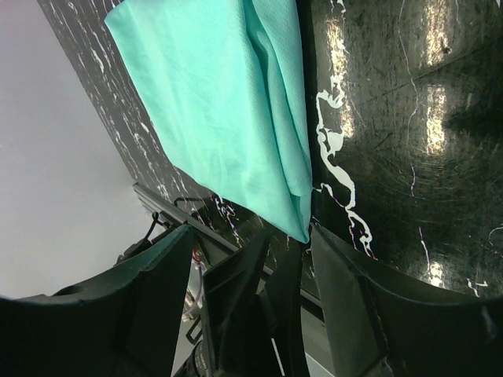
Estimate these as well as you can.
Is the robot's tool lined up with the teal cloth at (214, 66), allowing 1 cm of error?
no
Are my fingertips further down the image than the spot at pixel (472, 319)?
no
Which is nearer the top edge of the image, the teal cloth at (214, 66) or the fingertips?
the teal cloth at (214, 66)
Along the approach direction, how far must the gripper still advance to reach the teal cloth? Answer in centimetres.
approximately 12.9 cm
